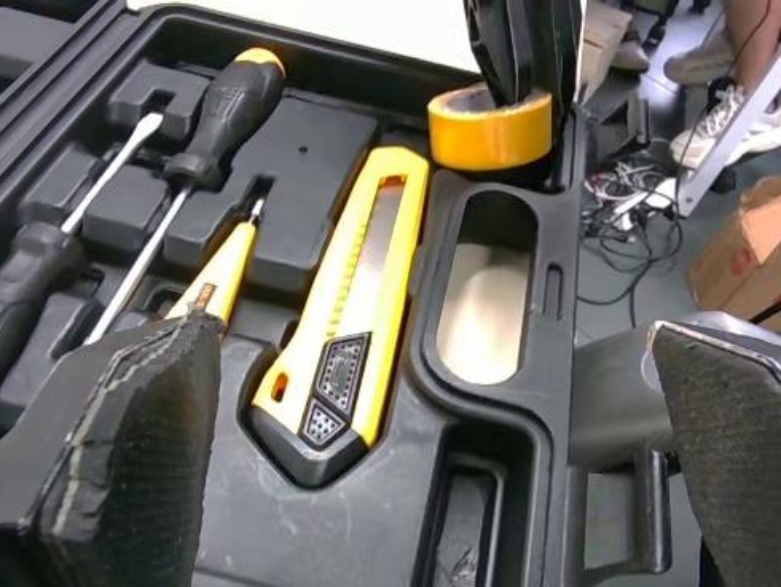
I'm wondering how far the yellow utility knife at (319, 402) is from the tape roll at (478, 134). (Unit: mm) Reply in plain English.
=> I get 110 mm.
Who's closer to the camera, the tape roll at (478, 134) or the yellow utility knife at (319, 402)? Reply in plain English.
=> The yellow utility knife is the nearer one.
What's the end-to-end length of the tape roll at (478, 134) in mm? Reply in plain English.
=> I'd guess 43 mm.
